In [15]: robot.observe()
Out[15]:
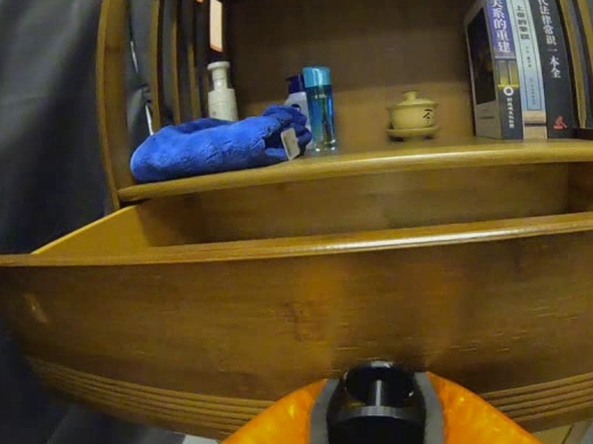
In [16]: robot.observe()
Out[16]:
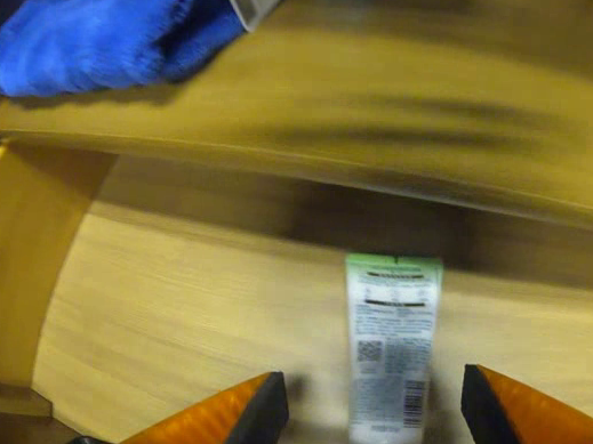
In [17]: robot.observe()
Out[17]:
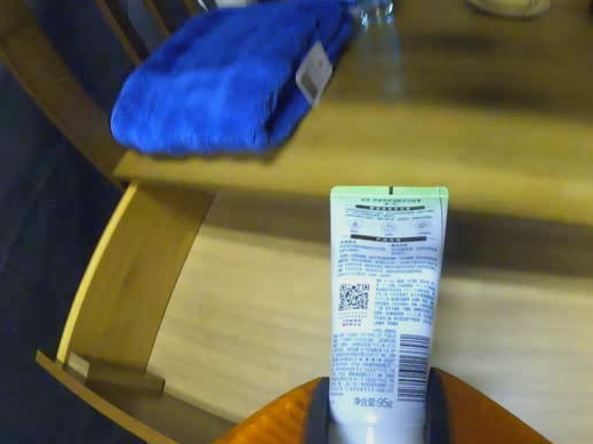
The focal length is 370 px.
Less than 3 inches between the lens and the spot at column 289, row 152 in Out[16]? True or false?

False.

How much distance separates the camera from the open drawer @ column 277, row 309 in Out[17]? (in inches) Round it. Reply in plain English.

The camera is separated from the open drawer @ column 277, row 309 in Out[17] by 12 inches.

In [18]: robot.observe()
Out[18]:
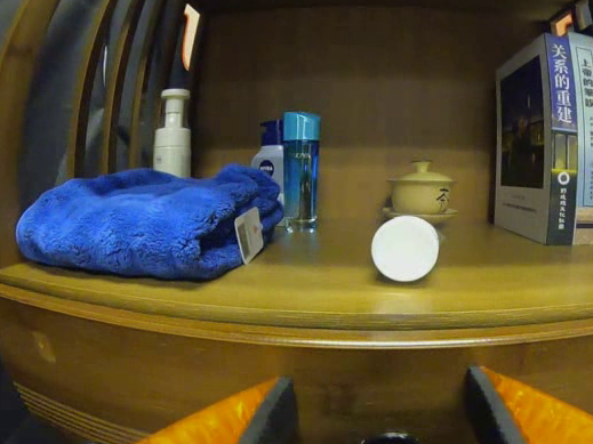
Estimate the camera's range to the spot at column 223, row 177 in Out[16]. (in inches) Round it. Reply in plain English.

In camera coordinates, the spot at column 223, row 177 in Out[16] has a depth of 10 inches.

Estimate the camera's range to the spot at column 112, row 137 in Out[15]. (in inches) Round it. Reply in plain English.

The spot at column 112, row 137 in Out[15] has a depth from the camera of 15 inches.

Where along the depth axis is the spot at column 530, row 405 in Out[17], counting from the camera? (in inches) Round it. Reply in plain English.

The camera's distance to the spot at column 530, row 405 in Out[17] comes out to 8 inches.

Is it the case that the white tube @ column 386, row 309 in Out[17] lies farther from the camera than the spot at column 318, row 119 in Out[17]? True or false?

False.

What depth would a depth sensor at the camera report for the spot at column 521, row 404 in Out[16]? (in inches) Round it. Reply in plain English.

The spot at column 521, row 404 in Out[16] lies at roughly 4 inches from the camera.

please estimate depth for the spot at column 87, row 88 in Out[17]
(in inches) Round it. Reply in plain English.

Seen from the camera, the spot at column 87, row 88 in Out[17] lies at a depth of 11 inches.

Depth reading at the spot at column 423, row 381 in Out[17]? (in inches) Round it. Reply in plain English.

The z-distance from the camera to the spot at column 423, row 381 in Out[17] is 4 inches.

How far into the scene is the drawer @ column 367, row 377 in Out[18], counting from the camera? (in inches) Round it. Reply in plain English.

From where the picture was taken, the drawer @ column 367, row 377 in Out[18] is about 5 inches away.

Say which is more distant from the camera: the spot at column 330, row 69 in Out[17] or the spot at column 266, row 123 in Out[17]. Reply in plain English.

Depth comparison of the spot at column 330, row 69 in Out[17] and the spot at column 266, row 123 in Out[17]: the farther is the spot at column 330, row 69 in Out[17].

